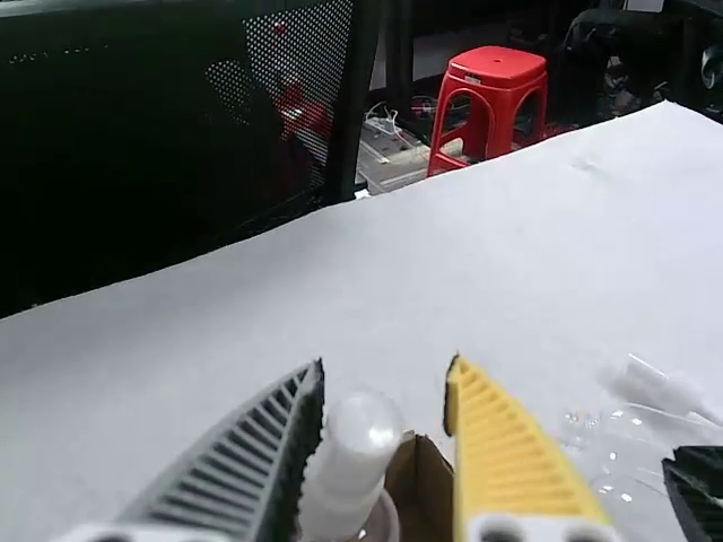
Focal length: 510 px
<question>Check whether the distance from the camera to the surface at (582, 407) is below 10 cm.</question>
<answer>no</answer>
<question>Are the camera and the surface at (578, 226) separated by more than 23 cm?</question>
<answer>yes</answer>
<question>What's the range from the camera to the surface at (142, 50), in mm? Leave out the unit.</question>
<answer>410</answer>
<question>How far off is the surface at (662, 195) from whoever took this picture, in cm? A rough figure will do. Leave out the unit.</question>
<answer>45</answer>
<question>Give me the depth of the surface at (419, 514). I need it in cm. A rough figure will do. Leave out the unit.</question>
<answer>26</answer>
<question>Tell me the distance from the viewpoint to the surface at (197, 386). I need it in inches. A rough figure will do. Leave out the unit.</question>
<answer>12</answer>
